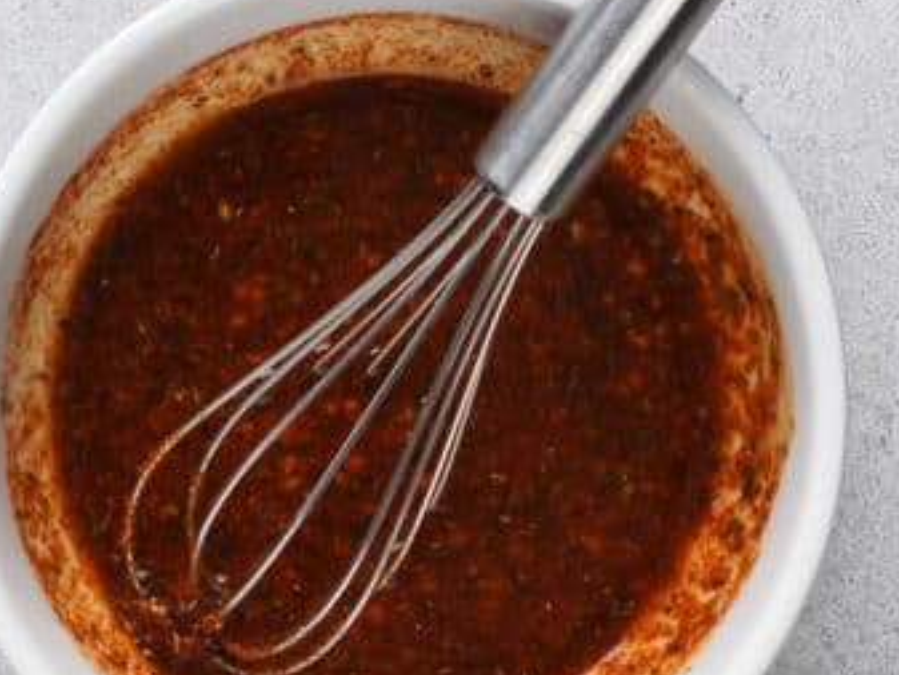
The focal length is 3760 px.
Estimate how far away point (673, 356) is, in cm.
65.1
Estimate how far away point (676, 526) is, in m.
0.654
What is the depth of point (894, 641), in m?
0.685
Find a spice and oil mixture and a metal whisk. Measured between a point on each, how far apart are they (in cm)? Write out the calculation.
Spice and oil mixture: at (518, 484), depth ≈ 65.3 cm
Metal whisk: at (494, 212), depth ≈ 64.4 cm
Gap in the image plane ≈ 4.6 cm
Depth gap = 65.3 − 64.4 = 0.9 cm
Straight-line distance = √(gap in the image plane² + depth gap²) = √(4.6² + 0.9²) = 4.7 cm
